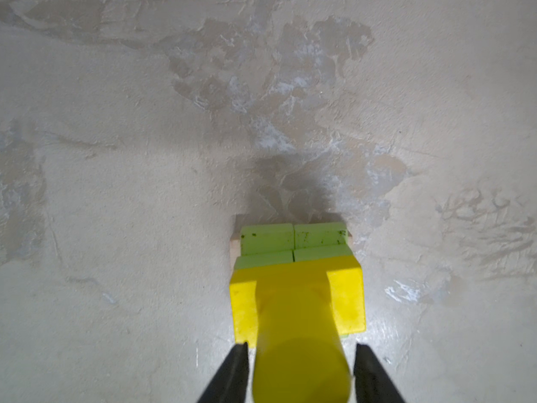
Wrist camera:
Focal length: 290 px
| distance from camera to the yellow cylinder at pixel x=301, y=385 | 7.8 cm |
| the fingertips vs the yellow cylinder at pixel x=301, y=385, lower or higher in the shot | higher |
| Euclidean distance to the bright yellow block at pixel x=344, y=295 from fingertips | 4.2 cm |
